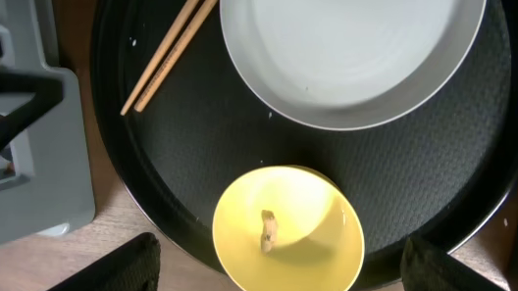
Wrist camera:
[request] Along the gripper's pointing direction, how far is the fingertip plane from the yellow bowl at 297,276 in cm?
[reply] 11.8 cm
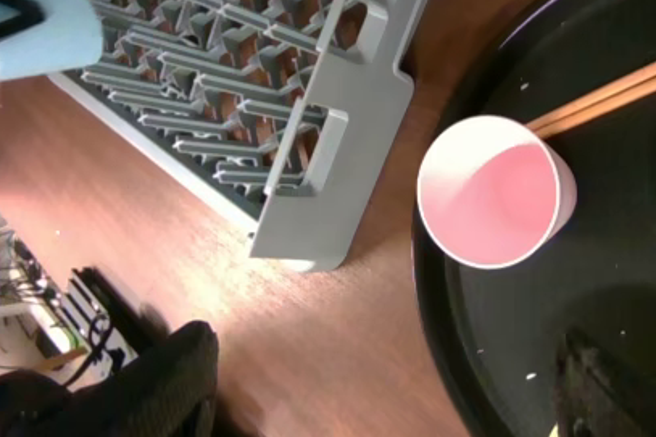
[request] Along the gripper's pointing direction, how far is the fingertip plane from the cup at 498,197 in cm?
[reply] 19.9 cm
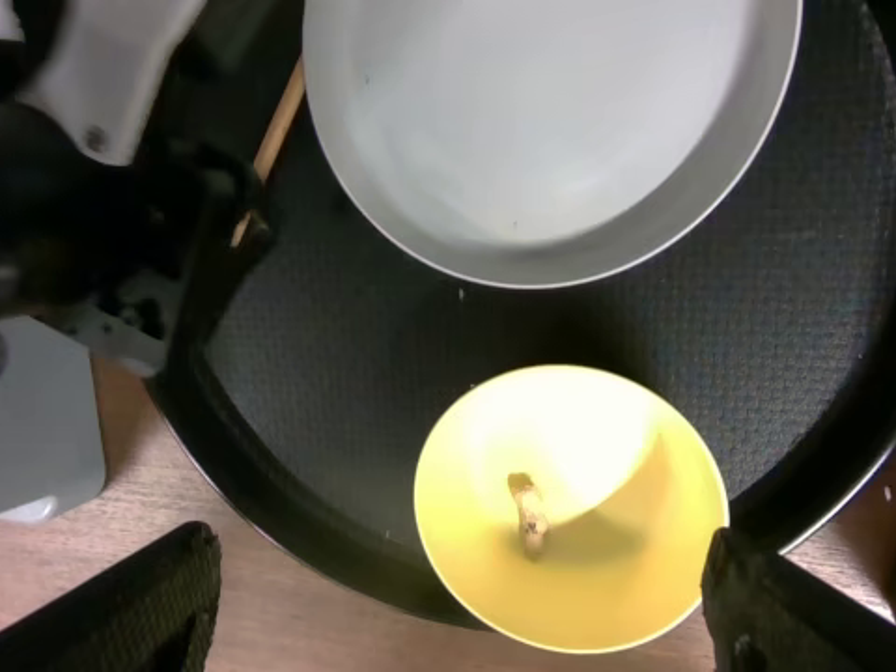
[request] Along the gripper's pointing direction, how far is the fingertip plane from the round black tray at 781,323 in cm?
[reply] 15.5 cm
